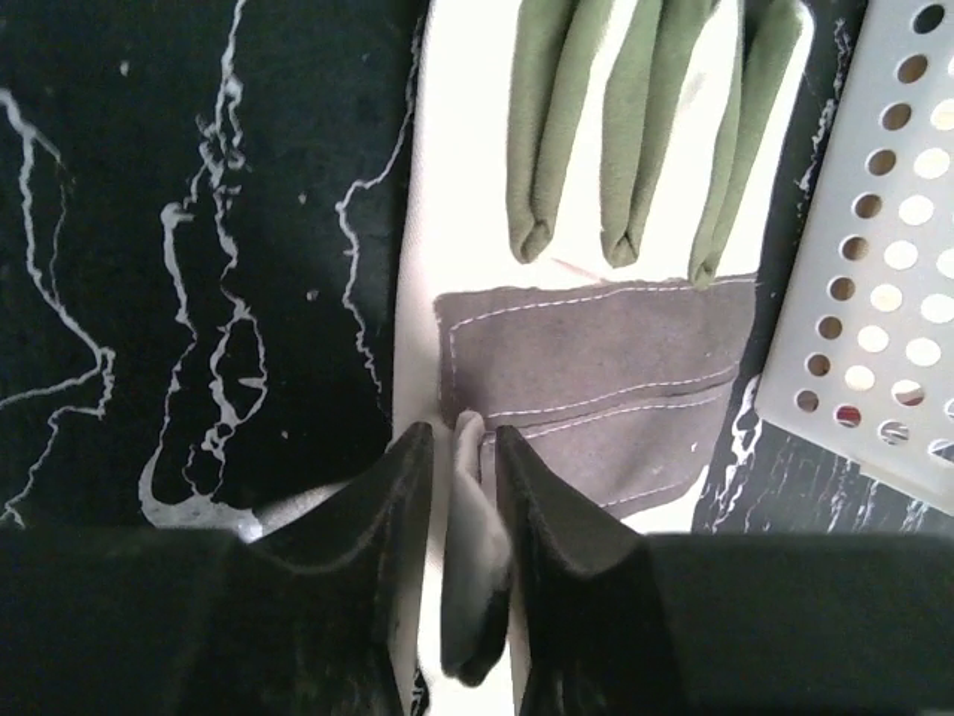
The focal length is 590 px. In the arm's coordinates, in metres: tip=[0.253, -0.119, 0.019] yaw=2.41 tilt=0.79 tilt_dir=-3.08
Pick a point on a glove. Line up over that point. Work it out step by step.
Glove: at (598, 137)
Spot straight below the gripper: (462, 436)
Gap right in the picture: about 0.043 m
Gap up in the picture: about 0.072 m
Picture right, in the arm's axes = (cos(yaw), sin(yaw)) = (cos(2.41), sin(2.41)) = (-0.744, 0.668)
Picture up, in the arm's axes = (-sin(yaw), cos(yaw)) = (-0.668, -0.744)
Move = gap right * picture right + gap up * picture up = 0.043 * (-0.744, 0.668) + 0.072 * (-0.668, -0.744) = (-0.080, -0.025) m
New position = tip + move = (0.253, -0.119) + (-0.080, -0.025) = (0.173, -0.144) m
Length of the move = sqrt((-0.080)^2 + (-0.025)^2) = 0.084 m
Lined up before the move (within 0.02 m)? 0.084 >= 0.02, so no
